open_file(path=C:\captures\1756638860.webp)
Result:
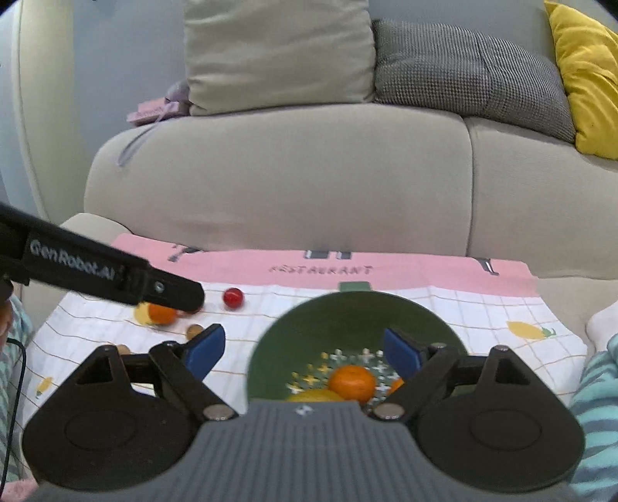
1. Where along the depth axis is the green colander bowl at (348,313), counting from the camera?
about 11.7 inches
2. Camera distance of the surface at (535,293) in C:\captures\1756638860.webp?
about 14.8 inches
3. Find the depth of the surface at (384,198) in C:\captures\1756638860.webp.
about 19.4 inches
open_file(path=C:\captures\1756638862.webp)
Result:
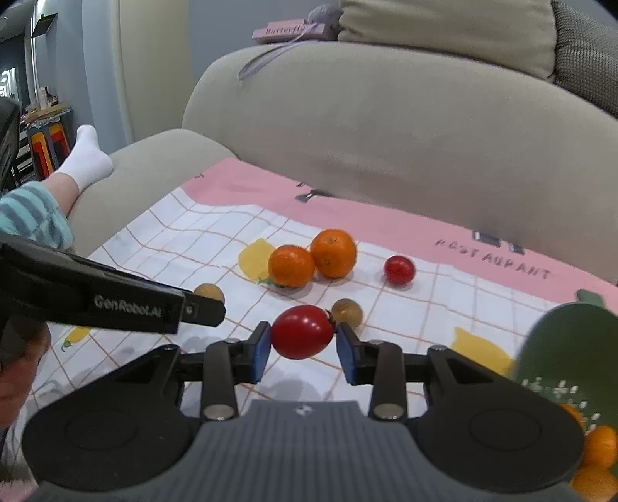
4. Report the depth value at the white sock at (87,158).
about 15.2 inches
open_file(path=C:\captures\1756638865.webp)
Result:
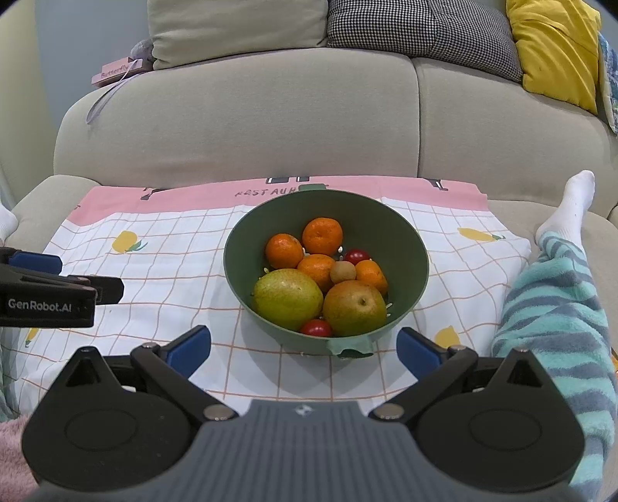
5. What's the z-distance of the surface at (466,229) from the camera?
about 16.5 inches
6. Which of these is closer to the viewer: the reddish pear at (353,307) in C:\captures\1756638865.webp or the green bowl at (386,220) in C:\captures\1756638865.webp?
the reddish pear
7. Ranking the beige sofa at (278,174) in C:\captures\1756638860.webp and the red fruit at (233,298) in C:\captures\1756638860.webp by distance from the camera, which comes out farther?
the beige sofa
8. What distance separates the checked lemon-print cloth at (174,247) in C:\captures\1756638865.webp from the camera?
about 15.7 inches
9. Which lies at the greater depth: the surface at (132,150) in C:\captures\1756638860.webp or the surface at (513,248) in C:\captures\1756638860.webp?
the surface at (132,150) in C:\captures\1756638860.webp
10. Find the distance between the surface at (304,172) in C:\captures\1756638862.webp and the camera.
about 19.1 inches
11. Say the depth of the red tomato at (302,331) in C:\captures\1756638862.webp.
about 5.1 inches
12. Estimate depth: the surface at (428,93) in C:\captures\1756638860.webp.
about 18.1 inches
